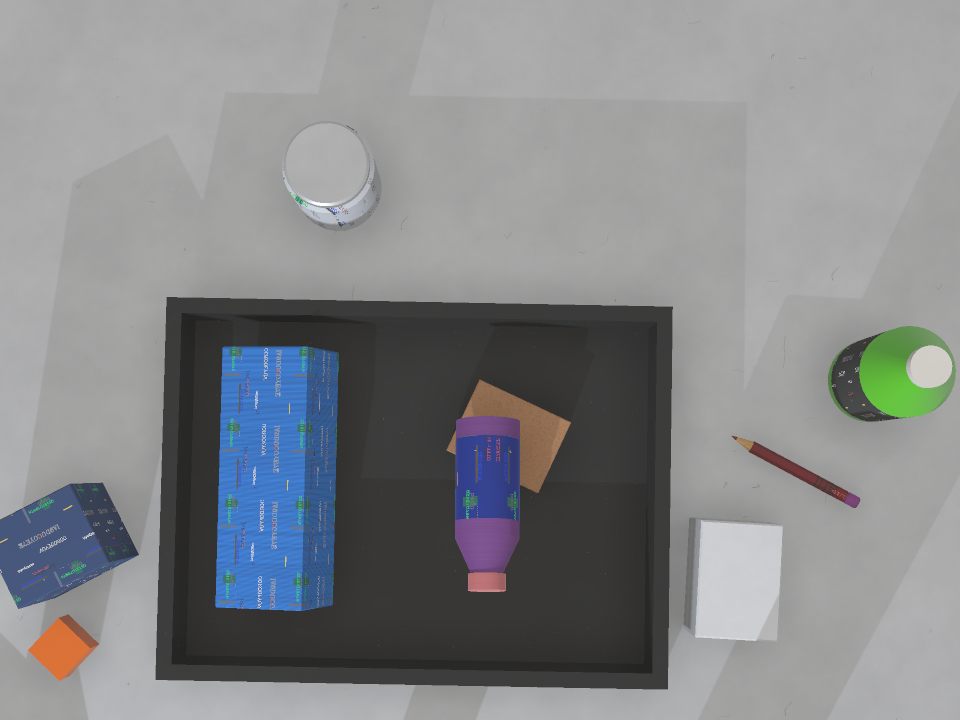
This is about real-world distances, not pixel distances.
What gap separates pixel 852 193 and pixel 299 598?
56.5 centimetres

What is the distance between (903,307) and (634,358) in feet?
0.748

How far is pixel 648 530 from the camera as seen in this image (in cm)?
149.5

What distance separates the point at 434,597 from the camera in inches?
59.60

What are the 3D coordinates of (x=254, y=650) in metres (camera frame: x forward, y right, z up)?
(1.511, -0.185, -0.238)

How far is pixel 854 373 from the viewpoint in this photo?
55.88 inches

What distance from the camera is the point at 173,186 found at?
5.044 ft

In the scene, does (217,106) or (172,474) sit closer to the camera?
(172,474)

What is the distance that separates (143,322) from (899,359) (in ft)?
2.016

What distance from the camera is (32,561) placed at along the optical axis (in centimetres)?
139.5

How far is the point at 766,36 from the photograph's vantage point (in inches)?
60.84

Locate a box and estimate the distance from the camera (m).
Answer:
[277,478], 1.441 m

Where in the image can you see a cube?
(63, 647)

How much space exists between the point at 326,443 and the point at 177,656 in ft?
0.677

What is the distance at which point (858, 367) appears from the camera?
1.406 m

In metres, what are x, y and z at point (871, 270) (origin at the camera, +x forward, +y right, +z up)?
(1.533, 0.326, 0.074)

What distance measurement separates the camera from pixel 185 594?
1502 millimetres
